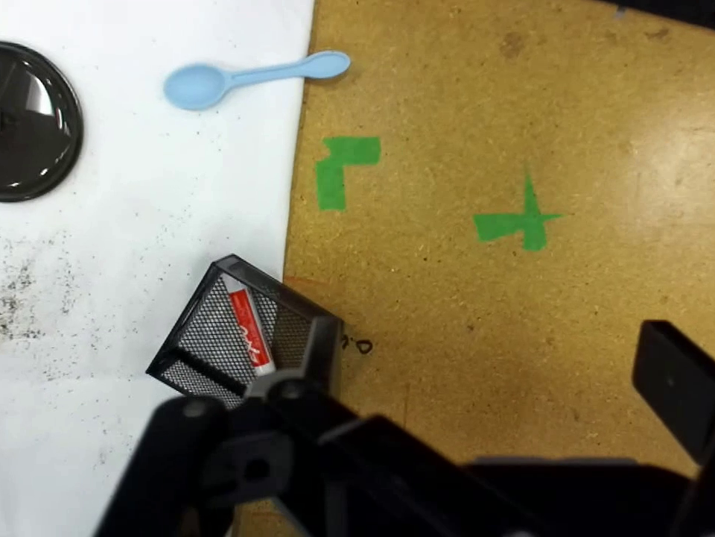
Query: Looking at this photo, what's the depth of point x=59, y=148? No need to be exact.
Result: Depth: 0.44 meters.
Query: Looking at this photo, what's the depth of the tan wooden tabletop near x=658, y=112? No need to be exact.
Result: Depth: 0.43 meters.
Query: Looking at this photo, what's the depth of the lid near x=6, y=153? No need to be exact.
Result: Depth: 0.43 meters.
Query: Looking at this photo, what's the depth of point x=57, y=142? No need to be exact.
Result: Depth: 0.44 meters.
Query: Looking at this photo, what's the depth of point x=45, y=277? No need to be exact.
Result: Depth: 0.46 meters.
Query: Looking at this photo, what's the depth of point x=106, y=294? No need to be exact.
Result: Depth: 0.46 meters.
